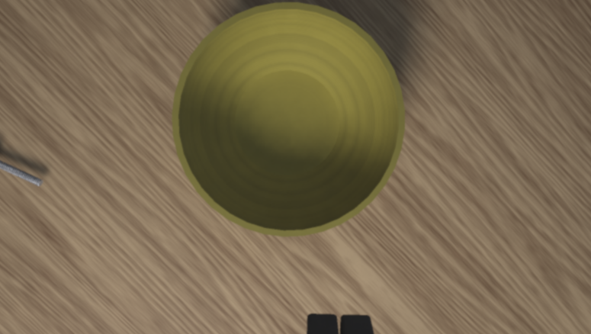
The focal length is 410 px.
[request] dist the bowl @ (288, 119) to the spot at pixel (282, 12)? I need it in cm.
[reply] 5.8
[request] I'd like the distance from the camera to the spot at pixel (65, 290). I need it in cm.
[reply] 23.4
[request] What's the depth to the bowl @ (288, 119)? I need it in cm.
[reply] 22.8
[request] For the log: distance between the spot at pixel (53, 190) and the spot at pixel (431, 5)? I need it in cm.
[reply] 23.3
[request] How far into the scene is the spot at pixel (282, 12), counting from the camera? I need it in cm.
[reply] 19.0
